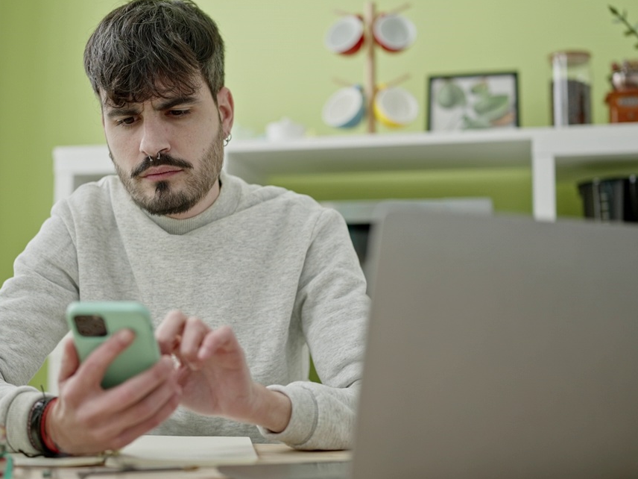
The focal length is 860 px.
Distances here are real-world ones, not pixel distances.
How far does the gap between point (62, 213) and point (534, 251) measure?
1.08 metres

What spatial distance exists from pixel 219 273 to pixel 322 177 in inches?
52.3

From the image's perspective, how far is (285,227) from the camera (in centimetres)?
153

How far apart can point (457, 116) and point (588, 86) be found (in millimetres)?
364

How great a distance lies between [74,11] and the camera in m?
2.96

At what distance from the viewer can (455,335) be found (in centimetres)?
57

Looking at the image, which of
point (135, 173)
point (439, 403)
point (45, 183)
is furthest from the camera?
point (45, 183)

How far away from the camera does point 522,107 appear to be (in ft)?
8.79

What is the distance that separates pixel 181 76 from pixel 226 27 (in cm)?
155

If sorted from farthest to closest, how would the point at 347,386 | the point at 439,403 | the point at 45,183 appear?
the point at 45,183
the point at 347,386
the point at 439,403

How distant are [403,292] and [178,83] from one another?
3.07 feet

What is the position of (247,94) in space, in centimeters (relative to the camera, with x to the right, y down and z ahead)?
(-24, -48, 284)

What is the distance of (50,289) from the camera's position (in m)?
1.39

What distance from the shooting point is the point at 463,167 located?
106 inches

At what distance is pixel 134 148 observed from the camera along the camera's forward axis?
1.42m

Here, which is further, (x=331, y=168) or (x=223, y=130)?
(x=331, y=168)

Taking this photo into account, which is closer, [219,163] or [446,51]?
[219,163]

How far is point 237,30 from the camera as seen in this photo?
287 centimetres

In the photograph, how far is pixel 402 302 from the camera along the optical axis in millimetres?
546

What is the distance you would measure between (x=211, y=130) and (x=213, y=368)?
71cm

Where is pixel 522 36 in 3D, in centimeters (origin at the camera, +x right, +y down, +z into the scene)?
(63, -63, 271)

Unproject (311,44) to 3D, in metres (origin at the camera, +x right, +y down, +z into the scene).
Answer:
(-0.02, -0.64, 2.82)
